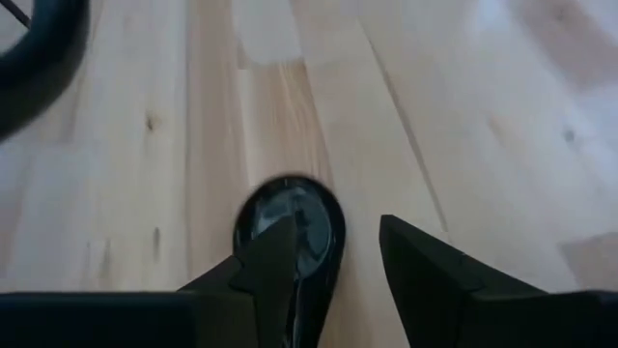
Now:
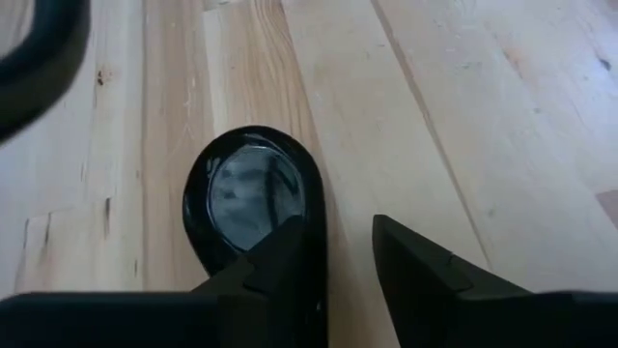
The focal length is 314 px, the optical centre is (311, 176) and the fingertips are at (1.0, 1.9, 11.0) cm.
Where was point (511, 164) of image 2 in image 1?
[492, 215]
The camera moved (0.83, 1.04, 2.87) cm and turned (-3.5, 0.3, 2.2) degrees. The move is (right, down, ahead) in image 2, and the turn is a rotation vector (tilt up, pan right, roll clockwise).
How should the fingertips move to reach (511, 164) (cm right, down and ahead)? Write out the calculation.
Match in image 1: (492, 215)
Lens distortion: small
With the camera's turn undone = (492, 215) rotated by (3.5, -0.3, -2.2) degrees = (490, 189)
Disparity in y = 189 - 164 = 25 px
Pixels from centre = 189 - 176 = 13 px
Depth = (focal length * move down - pixels from centre * move ahead) / disparity = (314 * 1.04 - 13 * 2.87) / 25 = (326.56 - 37.31) / 25 = 289.25 / 25 = 11.6 cm
Right of the camera = (x - centre x) * depth / focal length = (511 - 311) * 11.6 / 314 = 7.4 cm
Down from the camera = (y - centre y) * depth / focal length = (164 - 176) * 11.6 / 314 = -0.4 cm
Offset = (right, down, depth) - fingertips = (7.4, -0.4, 11.6) - (1.0, 1.9, 11.0) = (6.4, -2.3, 0.6) cm
If I closed now, would that point be between the fingertips? no
